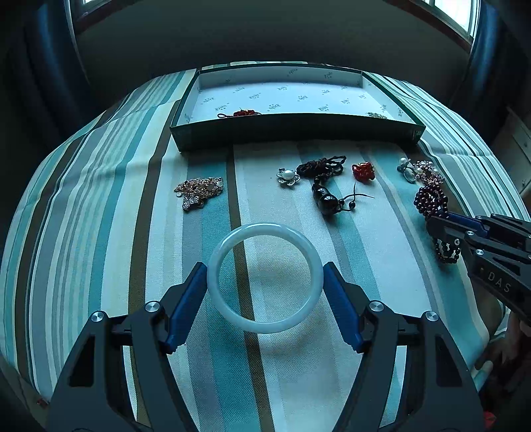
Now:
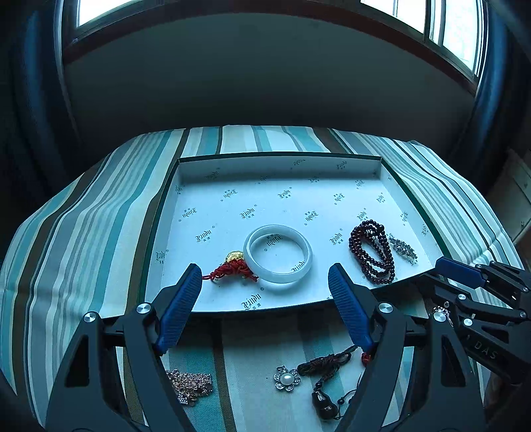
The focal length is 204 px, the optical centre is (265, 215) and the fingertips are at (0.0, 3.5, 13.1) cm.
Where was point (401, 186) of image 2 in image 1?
[380, 89]
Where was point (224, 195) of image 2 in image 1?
[235, 90]
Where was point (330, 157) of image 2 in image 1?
[318, 68]
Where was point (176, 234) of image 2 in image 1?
[199, 109]
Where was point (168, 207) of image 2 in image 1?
[192, 95]
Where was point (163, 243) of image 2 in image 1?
[189, 112]
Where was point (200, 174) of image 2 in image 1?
[215, 83]
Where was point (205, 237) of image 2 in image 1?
[221, 108]
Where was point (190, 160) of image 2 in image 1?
[208, 71]
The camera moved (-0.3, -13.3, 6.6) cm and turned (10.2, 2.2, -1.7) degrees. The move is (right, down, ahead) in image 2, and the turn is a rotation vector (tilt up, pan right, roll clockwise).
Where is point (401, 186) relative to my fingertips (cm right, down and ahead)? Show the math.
In image 1: (380, 89)
Lens distortion: too large to triangulate
Depth by eye ≈ 26.0 cm
Right of the camera ≈ 20.8 cm
Down from the camera ≈ -4.3 cm
Offset = (right, down, depth) - fingertips = (20.8, -4.3, 26.0) - (0.0, 3.5, 13.1) = (20.8, -7.8, 12.9) cm
Between the fingers? no
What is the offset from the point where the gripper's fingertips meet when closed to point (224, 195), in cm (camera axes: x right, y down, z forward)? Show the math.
In image 1: (235, 90)
Lens distortion: too large to triangulate
Depth by eye ≈ 26.5 cm
Right of the camera = (x - centre x) * depth / focal length = (224 - 265) * 26.5 / 204 = -5.3 cm
Down from the camera = (y - centre y) * depth / focal length = (195 - 215) * 26.5 / 204 = -2.6 cm
Offset = (right, down, depth) - fingertips = (-5.3, -2.6, 26.5) - (0.0, 3.5, 13.1) = (-5.3, -6.1, 13.4) cm
Between the fingers? no
